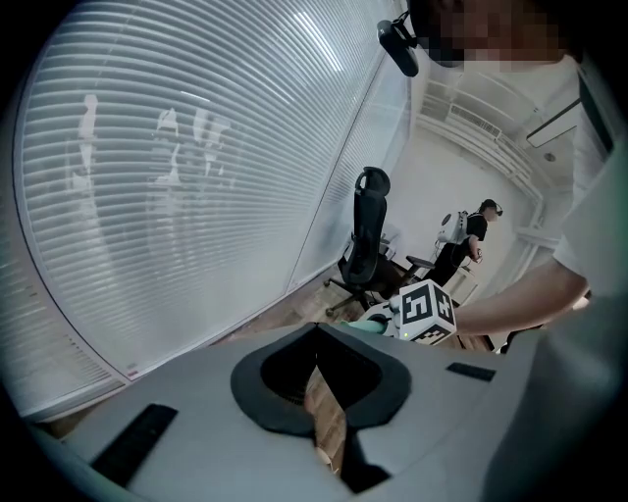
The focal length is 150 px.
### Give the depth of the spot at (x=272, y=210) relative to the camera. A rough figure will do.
It's 58 cm away.

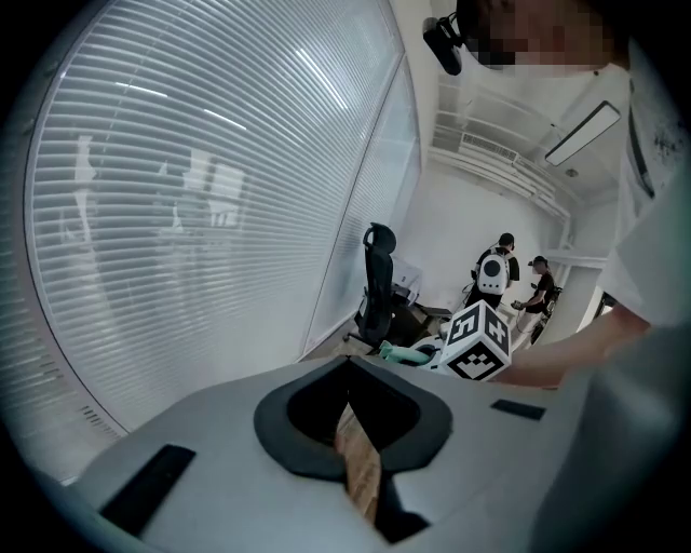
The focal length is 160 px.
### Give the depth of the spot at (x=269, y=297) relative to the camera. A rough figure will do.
It's 64 cm away.

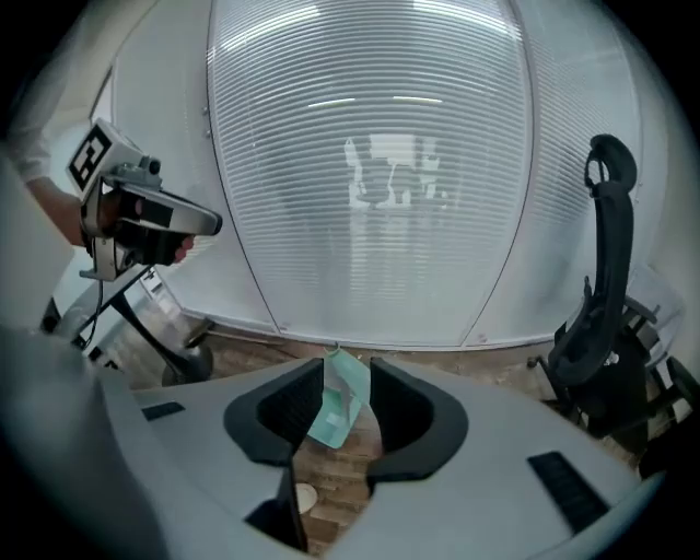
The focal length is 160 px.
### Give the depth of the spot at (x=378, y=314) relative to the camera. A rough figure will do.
It's 74 cm away.

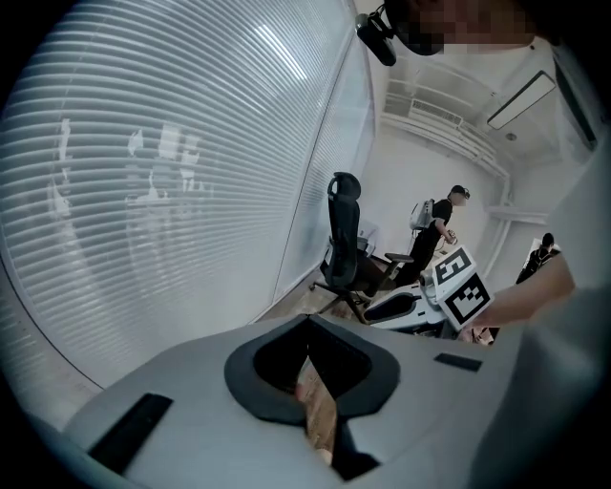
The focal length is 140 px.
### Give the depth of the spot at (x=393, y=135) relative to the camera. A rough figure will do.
It's 226 cm away.

